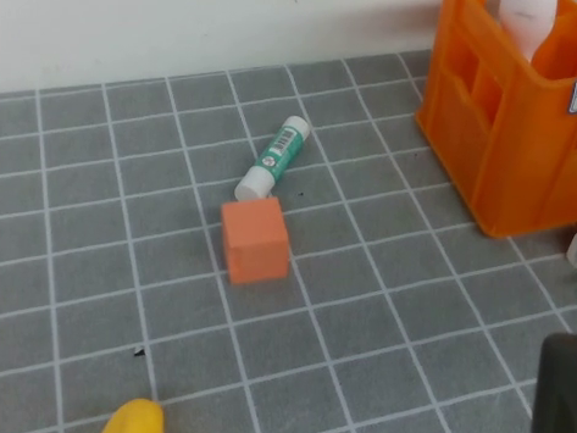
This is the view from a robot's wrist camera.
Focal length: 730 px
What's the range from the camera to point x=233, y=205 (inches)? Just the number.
18.1

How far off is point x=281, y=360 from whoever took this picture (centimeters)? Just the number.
42.6

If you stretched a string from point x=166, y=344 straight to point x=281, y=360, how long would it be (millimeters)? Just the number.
67

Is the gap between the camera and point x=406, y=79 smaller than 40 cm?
no

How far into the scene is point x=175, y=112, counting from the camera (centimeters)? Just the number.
57.9

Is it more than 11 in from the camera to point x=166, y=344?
yes

